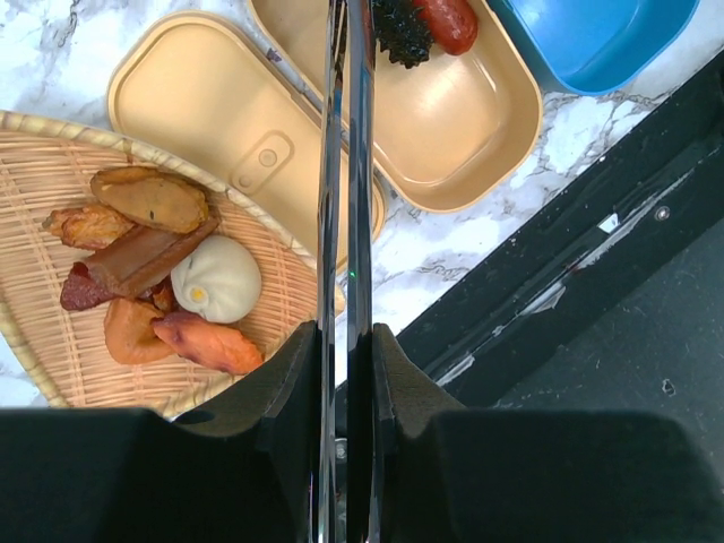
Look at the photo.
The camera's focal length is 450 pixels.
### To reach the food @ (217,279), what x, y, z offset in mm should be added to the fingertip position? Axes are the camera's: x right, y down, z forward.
(-84, -17, 123)

